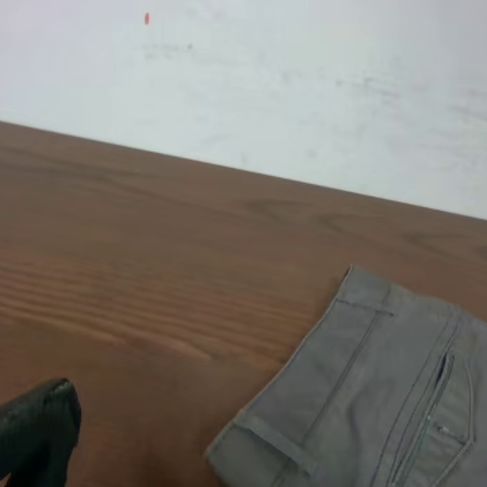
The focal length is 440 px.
> How far off are the gripper fingertips from the grey fabric located at x=371, y=414?
(A) 6 inches
(B) 9 inches
B
